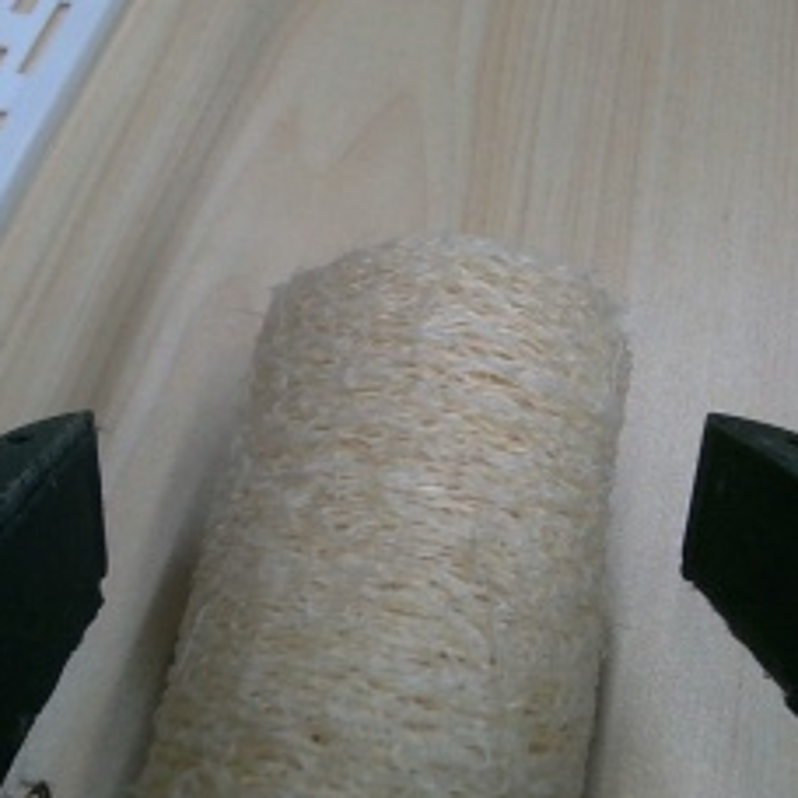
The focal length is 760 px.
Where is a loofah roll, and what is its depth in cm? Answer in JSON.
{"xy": [383, 691], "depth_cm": 6.9}
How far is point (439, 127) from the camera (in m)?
0.154
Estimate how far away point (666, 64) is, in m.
0.161
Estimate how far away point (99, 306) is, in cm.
13.8
